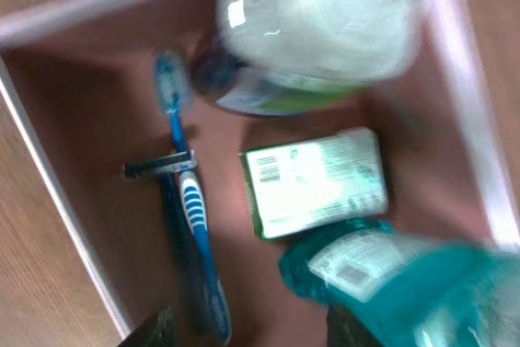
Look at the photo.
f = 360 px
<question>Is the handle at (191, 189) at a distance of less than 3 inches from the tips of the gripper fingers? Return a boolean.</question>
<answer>false</answer>
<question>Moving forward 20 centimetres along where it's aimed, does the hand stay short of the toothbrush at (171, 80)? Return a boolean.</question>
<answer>false</answer>
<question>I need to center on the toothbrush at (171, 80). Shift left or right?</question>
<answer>left</answer>
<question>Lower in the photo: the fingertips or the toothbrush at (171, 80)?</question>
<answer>the fingertips</answer>
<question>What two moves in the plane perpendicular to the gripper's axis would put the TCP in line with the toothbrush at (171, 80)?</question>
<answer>1.8 inches to the left / 1.8 inches up</answer>
